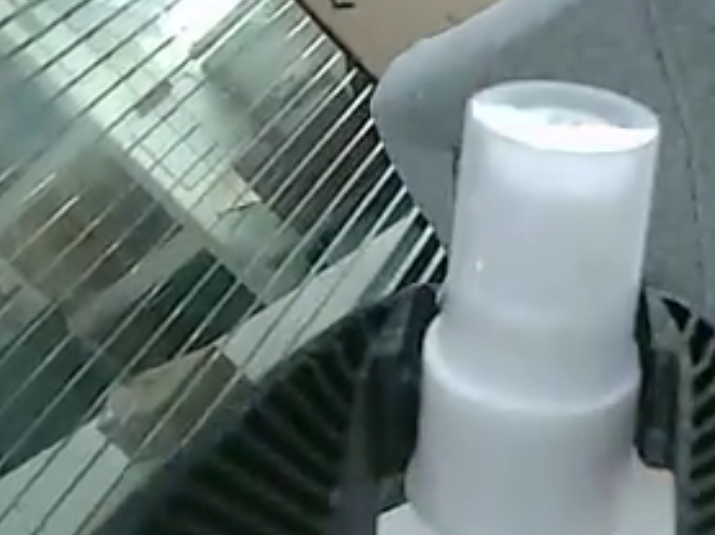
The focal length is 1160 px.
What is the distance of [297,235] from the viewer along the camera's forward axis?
974 mm

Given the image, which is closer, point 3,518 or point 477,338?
point 477,338

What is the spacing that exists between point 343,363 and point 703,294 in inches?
14.94

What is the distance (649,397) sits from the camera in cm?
12.1

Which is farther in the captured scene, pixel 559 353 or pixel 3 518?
pixel 3 518

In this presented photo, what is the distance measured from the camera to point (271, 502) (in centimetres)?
9.8

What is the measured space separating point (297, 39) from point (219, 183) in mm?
162

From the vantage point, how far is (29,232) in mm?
866

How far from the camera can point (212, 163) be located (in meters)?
0.953

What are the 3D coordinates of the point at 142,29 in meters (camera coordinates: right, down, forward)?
(-0.170, -0.191, 0.959)

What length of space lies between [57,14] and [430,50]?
1.718ft

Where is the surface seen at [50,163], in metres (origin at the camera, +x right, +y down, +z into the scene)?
(-0.219, -0.077, 0.888)

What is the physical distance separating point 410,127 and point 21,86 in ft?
1.567

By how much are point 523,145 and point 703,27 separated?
0.286 meters

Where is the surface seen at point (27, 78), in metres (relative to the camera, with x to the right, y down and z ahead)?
(-0.238, -0.140, 0.895)

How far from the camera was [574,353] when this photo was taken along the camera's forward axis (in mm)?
119

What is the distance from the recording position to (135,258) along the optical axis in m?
0.900

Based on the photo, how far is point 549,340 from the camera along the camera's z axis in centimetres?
11.8

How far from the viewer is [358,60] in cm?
101.5

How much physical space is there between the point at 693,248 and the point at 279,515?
1.262ft
